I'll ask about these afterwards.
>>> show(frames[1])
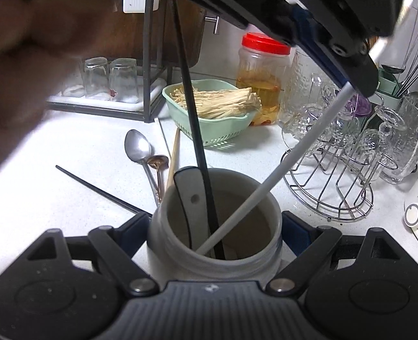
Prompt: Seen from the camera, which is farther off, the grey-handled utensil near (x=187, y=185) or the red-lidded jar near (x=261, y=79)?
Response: the red-lidded jar

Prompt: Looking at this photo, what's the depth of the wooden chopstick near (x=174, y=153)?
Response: 348 mm

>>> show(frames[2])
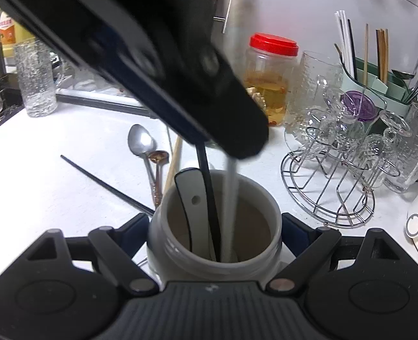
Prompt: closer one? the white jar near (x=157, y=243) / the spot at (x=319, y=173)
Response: the white jar near (x=157, y=243)

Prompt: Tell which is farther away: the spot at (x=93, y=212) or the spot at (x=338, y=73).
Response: the spot at (x=338, y=73)

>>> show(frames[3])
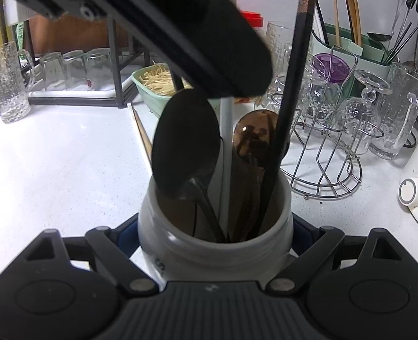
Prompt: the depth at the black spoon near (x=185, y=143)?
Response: 84 mm

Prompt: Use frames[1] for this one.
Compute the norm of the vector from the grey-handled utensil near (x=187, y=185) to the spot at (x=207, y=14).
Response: 394 mm

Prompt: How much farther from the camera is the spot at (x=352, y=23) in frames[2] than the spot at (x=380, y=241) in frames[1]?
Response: 280 mm

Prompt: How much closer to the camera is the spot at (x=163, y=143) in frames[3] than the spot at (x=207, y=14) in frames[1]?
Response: 299 mm

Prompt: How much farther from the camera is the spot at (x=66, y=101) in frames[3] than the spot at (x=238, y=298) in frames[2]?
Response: 350 mm

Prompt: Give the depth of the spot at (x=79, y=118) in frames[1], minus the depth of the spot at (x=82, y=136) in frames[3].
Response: 70 mm

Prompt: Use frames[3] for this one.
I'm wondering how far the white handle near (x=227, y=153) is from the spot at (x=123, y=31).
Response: 408 mm

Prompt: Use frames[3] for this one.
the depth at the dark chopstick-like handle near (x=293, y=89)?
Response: 82 mm

